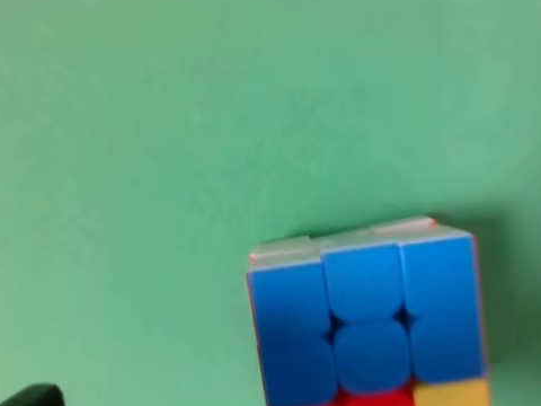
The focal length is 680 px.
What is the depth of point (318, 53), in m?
0.220
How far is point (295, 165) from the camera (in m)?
0.224
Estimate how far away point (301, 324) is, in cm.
17.3
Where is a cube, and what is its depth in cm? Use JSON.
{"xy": [367, 343], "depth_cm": 17.5}
